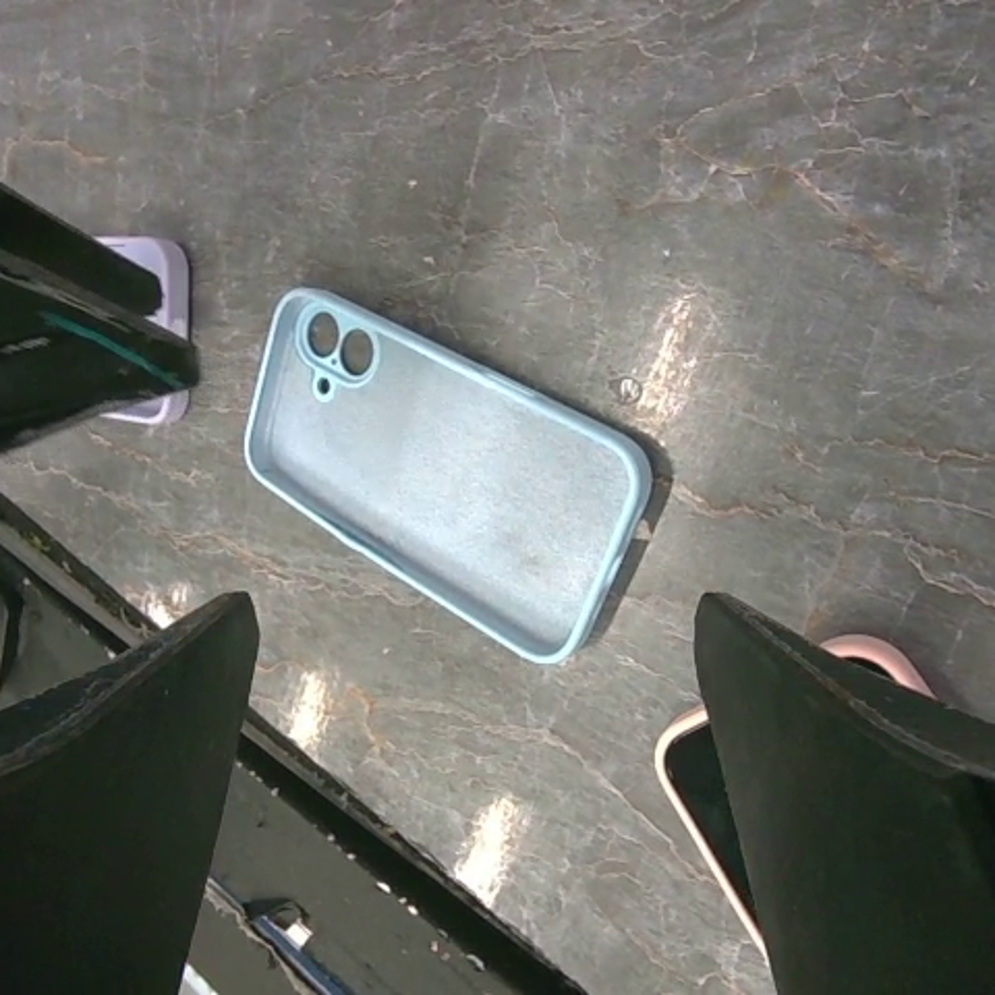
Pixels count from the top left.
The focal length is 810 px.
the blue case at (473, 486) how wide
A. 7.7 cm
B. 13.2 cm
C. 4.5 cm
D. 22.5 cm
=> A. 7.7 cm
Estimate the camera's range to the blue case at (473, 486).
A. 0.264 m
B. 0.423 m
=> A. 0.264 m
